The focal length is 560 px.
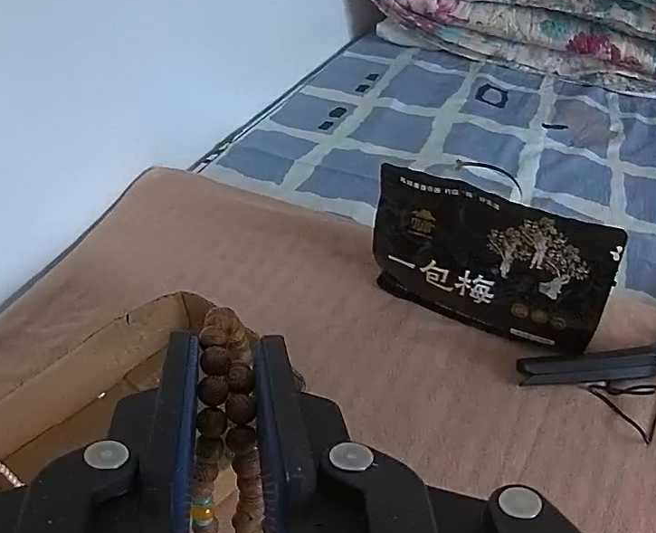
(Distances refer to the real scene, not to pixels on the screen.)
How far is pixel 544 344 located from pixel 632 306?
13.8 cm

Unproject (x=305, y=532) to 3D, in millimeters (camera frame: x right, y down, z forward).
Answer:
(-2, 38, 74)

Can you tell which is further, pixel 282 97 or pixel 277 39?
pixel 282 97

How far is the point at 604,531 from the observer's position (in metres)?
0.383

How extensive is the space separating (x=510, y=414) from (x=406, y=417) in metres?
0.096

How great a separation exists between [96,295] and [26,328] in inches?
3.42

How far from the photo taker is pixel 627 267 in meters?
0.621

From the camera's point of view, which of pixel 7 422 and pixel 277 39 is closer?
pixel 7 422

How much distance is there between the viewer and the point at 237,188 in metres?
0.702

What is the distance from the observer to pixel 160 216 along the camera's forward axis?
2.172 feet

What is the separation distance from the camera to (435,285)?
53.9cm

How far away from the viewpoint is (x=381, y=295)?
58.2cm

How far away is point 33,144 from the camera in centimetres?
53.6

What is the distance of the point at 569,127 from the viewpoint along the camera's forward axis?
0.870m

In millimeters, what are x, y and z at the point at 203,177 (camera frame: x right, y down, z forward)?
(-163, -116, 712)

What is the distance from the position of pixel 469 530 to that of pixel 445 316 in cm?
50.4

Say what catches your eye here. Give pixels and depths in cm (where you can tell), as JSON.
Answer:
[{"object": "long brown wooden bead necklace", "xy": [226, 389]}, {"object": "box", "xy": [140, 326], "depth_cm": 48.8}]
